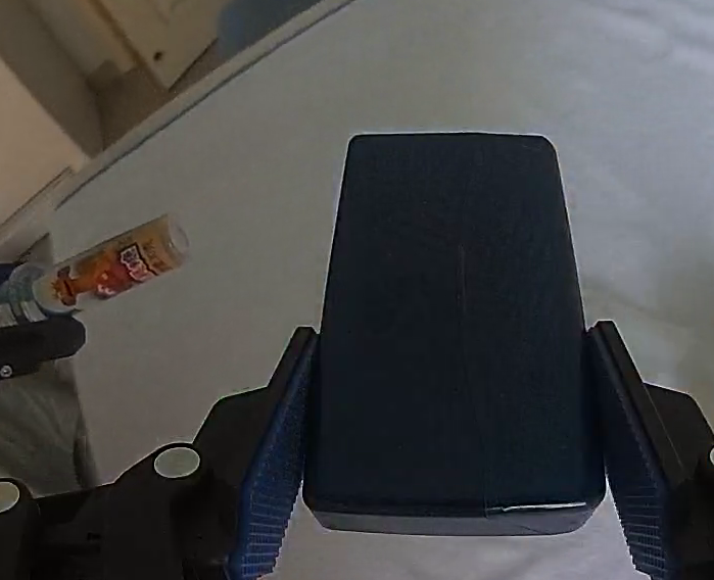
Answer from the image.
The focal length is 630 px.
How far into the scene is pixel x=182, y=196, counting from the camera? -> I'd say 40.7 centimetres.
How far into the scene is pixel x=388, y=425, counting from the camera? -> I'd say 10.6 centimetres.
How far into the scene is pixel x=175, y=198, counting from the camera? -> I'd say 40.9 centimetres.
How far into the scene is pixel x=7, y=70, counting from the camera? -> I'd say 138.5 centimetres.
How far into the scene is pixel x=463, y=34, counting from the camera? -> I'd say 38.2 centimetres.
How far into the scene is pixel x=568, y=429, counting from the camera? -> I'd say 10.0 centimetres.
